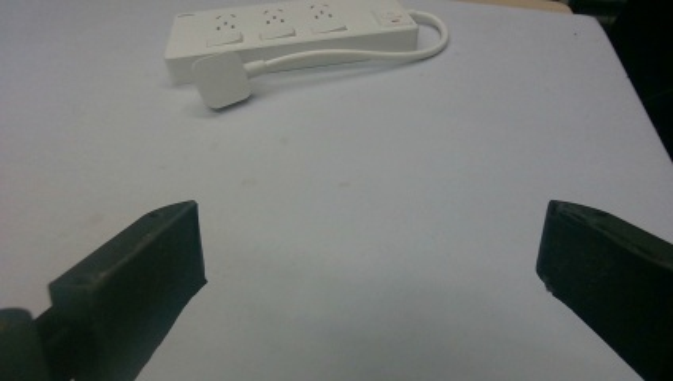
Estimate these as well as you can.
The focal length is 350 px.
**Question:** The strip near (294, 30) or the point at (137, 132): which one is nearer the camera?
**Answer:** The point at (137, 132) is closest.

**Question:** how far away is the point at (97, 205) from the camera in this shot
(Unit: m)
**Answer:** The camera is 0.202 metres from the point at (97, 205).

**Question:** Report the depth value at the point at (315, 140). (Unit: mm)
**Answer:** Approximately 237 millimetres.

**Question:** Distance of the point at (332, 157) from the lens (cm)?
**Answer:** It's about 22.5 centimetres away.

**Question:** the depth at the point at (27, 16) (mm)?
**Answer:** 388 millimetres from the camera.

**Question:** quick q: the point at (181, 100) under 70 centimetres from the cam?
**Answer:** yes

